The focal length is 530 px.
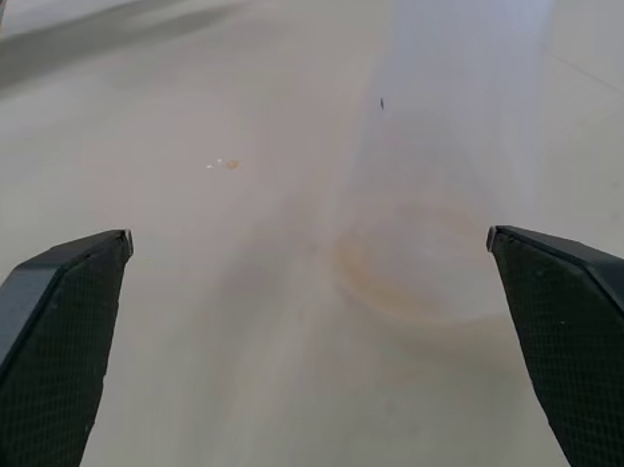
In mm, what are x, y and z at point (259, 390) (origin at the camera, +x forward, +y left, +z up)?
(178, 17, -52)

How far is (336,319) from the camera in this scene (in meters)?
0.200

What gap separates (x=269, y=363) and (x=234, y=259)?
0.178ft

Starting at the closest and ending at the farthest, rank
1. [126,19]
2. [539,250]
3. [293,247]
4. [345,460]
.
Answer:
[539,250]
[345,460]
[293,247]
[126,19]

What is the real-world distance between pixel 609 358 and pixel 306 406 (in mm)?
118

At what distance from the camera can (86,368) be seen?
3.03 inches

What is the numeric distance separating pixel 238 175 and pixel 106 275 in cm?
18.5

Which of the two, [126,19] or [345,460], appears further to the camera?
[126,19]

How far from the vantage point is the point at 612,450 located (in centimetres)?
7.0

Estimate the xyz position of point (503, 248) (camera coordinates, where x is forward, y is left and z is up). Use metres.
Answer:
(0.100, -0.035, -0.003)

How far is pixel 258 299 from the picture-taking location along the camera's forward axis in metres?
0.208

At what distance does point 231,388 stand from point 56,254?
0.355ft

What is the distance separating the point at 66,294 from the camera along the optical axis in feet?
0.232

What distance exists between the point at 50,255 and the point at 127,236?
2.3 centimetres

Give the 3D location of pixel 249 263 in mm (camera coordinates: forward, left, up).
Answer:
(222, 27, -13)

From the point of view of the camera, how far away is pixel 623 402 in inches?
2.67

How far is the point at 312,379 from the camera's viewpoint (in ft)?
0.592

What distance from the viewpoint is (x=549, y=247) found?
0.281 feet

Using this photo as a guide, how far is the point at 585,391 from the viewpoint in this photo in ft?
0.245

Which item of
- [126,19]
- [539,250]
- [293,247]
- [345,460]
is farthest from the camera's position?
[126,19]

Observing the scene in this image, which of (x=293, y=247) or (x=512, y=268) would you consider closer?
(x=512, y=268)

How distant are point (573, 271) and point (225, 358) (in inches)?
5.30

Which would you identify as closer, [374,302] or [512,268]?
[512,268]
